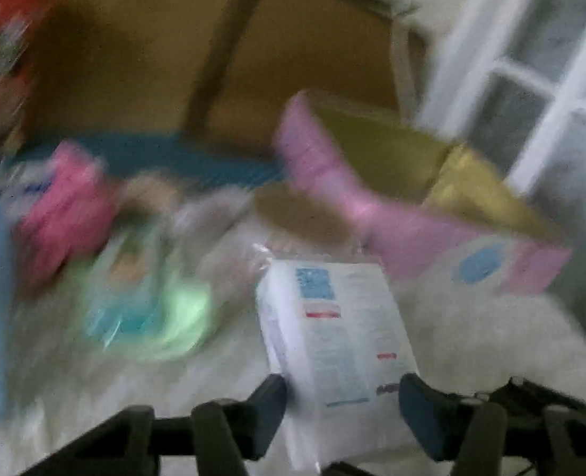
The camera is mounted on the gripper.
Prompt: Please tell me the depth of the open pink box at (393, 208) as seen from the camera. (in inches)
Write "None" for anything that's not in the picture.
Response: 11.2 inches

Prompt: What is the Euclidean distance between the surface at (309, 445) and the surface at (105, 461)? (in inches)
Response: 3.6 inches

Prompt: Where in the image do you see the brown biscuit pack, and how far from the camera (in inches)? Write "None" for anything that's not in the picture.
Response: None

